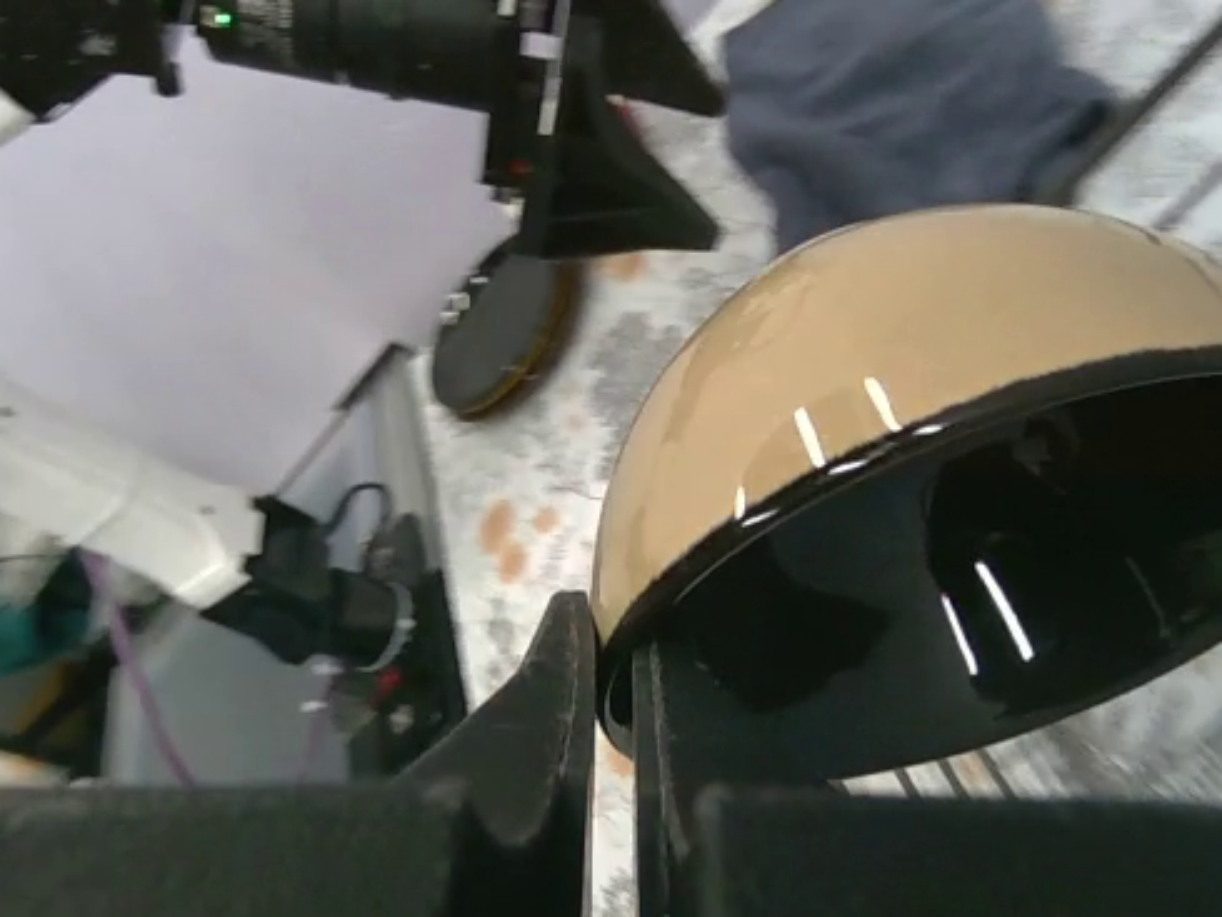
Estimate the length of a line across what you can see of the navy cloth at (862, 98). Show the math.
Actual size ≈ 18.3 cm
Edge pixels: (742, 164), (1038, 2)
Apparent size = √((1038 − 742)² + (164 − 2)²) = 337 px
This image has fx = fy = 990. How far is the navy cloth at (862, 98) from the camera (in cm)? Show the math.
Distance from the camera = focal length × actual size / apparent size = 990 × 18.3 / 337 = 53.8 cm
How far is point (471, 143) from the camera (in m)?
0.793
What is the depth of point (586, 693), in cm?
10.2
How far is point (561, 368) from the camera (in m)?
0.694
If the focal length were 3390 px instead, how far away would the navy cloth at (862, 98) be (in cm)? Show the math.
Distance from the camera = focal length × actual size / apparent size = 3390 × 18.3 / 337 = 184.1 cm
